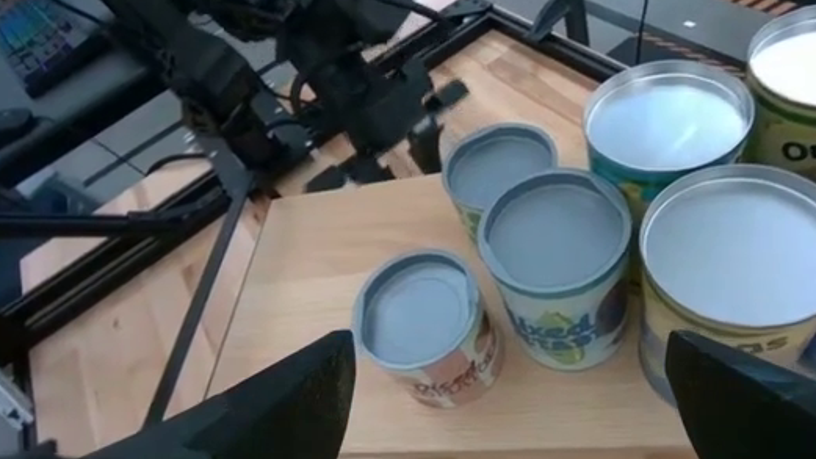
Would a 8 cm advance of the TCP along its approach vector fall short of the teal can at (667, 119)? yes
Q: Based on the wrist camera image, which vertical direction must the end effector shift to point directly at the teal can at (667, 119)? up
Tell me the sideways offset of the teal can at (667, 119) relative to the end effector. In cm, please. 7.4 cm to the right
